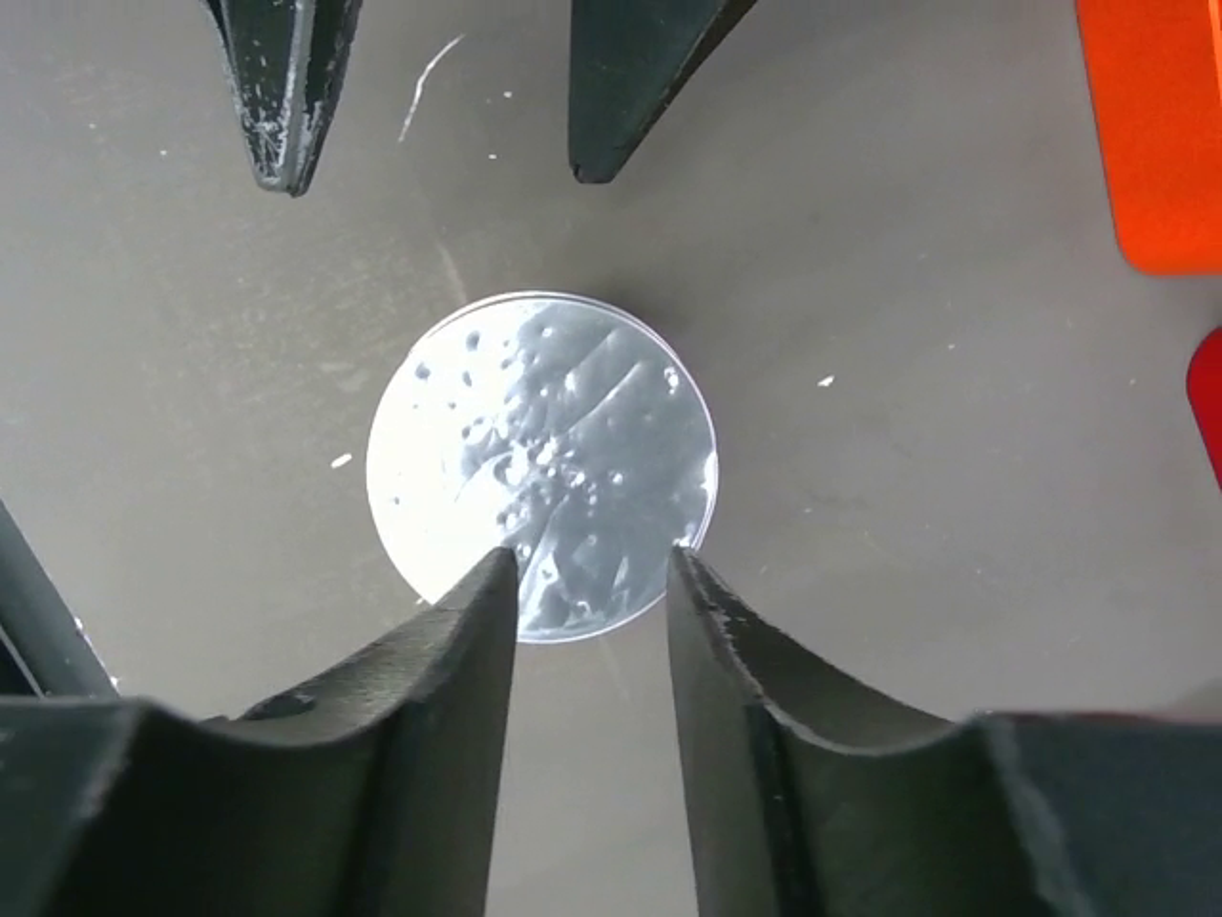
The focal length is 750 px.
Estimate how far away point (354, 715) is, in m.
0.071
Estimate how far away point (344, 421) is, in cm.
27.5
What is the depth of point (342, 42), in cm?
12.5
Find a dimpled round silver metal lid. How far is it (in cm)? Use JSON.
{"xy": [545, 428], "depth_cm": 17.7}
